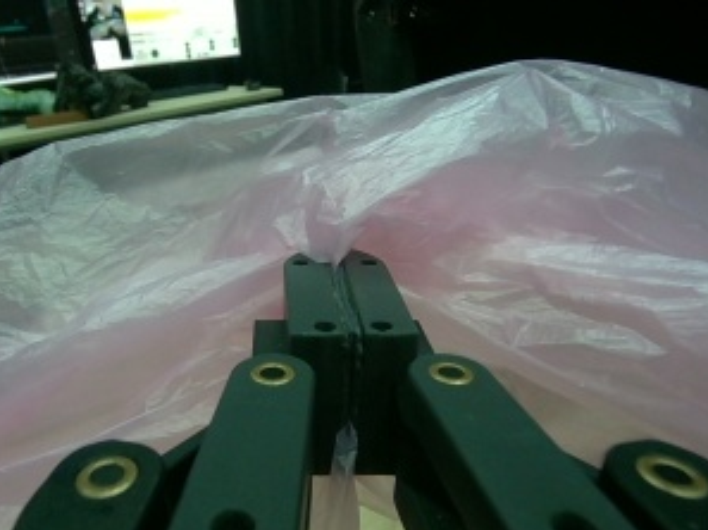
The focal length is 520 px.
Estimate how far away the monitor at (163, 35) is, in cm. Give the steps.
True size ≈ 61.0 cm
Opposite edges: (79, 35), (237, 35)
Size in pixels = 237 - 79 = 158 px
Depth = focal length × true size / size in pixels = 520 × 61.0 / 158 = 200.8 cm
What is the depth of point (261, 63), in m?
2.368
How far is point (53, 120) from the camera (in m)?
1.447
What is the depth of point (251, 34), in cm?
229.4
